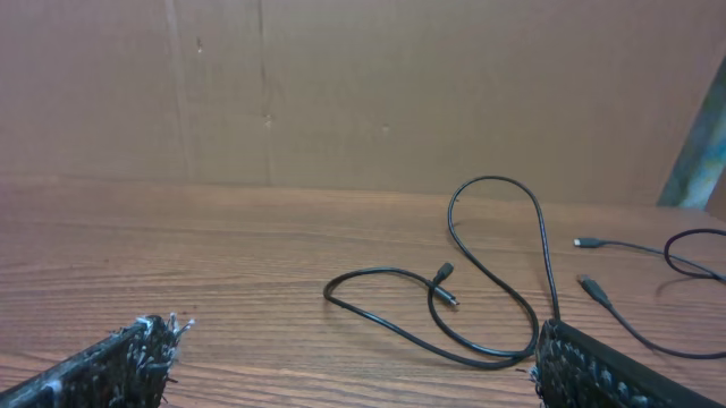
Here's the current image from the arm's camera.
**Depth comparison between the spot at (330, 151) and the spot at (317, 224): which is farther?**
the spot at (330, 151)

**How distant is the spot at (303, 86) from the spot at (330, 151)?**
11.1 cm

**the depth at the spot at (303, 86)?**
57.8 cm

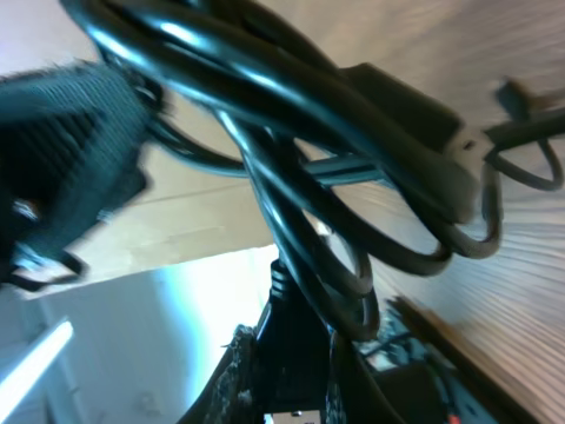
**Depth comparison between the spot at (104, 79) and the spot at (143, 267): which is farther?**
the spot at (143, 267)

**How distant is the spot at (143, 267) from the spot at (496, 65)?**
78.4 cm

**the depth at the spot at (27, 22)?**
75.4 cm

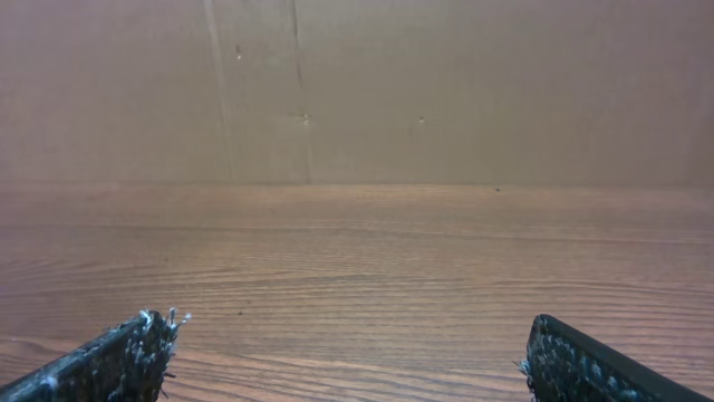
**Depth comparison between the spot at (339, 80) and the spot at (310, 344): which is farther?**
the spot at (339, 80)

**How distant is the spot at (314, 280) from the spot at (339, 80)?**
32.8 cm

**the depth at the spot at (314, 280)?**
40.5 cm

